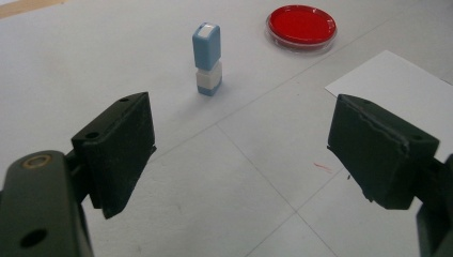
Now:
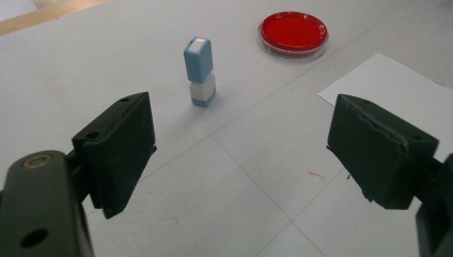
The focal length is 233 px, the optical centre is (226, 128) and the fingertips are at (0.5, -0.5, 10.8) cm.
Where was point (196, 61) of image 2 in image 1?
[204, 46]
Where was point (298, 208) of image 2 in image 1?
[303, 198]
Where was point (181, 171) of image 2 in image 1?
[184, 158]
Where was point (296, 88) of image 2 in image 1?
[303, 81]
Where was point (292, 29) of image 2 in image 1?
[300, 22]
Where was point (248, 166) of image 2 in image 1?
[253, 156]
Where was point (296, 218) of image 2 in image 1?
[300, 209]
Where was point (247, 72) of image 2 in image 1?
[254, 63]
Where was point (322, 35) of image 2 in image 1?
[330, 30]
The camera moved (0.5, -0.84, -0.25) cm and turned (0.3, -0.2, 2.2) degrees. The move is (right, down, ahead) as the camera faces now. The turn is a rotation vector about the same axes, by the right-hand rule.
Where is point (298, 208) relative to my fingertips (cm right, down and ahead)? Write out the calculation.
In image 1: (303, 198)
Lens distortion: small, but there's too little parallax to triangulate reliably
Depth ≈ 16.2 cm
Right of the camera = (x - centre x) * depth / focal length = (298 - 226) * 16.2 / 233 = 5.0 cm
Down from the camera = (y - centre y) * depth / focal length = (208 - 128) * 16.2 / 233 = 5.6 cm
Offset = (right, down, depth) - fingertips = (5.0, 5.6, 16.2) - (0.5, -0.5, 10.8) = (4.5, 6.1, 5.4) cm
Between the fingers? no
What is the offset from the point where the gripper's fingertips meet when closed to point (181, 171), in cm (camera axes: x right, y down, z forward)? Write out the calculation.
In image 1: (184, 158)
Lens distortion: small
Corrected for the turn = (184, 158) rotated by (-0.3, 0.2, -2.2) degrees = (186, 161)
Parallax in y = 161 - 171 = -10 px
Pixels from centre = 161 - 128 = 33 px
Depth = (focal length * move down - pixels from centre * move ahead) / parallax = (233 * (-0.84) - 33 * (-0.25)) / (-10) = (-195.72 - (-8.25)) / (-10) = -187.47 / (-10) = 18.7 cm
Right of the camera = (x - centre x) * depth / focal length = (181 - 226) * 18.7 / 233 = -3.6 cm
Down from the camera = (y - centre y) * depth / focal length = (171 - 128) * 18.7 / 233 = 3.5 cm
Offset = (right, down, depth) - fingertips = (-3.6, 3.5, 18.7) - (0.5, -0.5, 10.8) = (-4.1, 4.0, 7.9) cm
Between the fingers? no
